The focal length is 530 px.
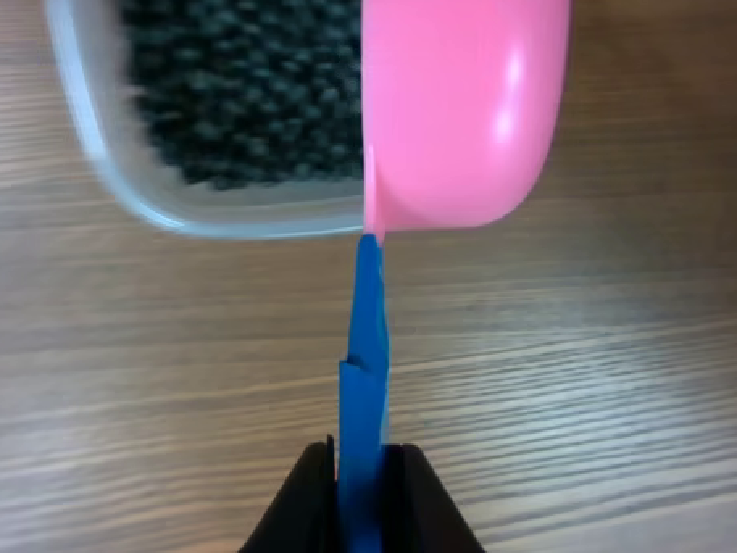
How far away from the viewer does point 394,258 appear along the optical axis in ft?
0.91

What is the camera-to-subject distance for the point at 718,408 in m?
0.34

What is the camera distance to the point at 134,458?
0.951 ft

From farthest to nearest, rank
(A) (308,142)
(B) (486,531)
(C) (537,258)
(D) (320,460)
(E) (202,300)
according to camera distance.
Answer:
(B) (486,531)
(C) (537,258)
(E) (202,300)
(A) (308,142)
(D) (320,460)

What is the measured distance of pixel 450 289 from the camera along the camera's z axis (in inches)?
11.31

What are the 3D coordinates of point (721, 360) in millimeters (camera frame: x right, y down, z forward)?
(225, 54, 331)

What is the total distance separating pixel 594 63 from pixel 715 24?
0.221 feet

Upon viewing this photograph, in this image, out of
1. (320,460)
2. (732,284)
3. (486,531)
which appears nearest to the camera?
(320,460)

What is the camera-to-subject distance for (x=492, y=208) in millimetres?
114

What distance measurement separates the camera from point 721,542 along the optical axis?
0.38 metres

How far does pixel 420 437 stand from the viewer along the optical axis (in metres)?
0.31

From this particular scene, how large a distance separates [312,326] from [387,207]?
0.18 metres

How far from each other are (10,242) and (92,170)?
53mm

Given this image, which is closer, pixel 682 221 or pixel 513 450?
pixel 682 221

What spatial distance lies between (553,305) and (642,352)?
0.07m

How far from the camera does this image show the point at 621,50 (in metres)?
0.26

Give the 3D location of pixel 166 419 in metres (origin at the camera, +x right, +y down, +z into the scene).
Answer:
(-0.111, 0.079, 0.285)

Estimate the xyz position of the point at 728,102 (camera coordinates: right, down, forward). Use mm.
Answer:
(193, -93, 279)

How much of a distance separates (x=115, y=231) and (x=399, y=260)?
141 mm

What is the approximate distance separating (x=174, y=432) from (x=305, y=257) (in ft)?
0.41

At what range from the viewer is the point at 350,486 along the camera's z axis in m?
0.08

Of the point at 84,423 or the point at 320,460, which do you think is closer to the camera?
the point at 320,460

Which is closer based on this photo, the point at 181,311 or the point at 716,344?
the point at 181,311
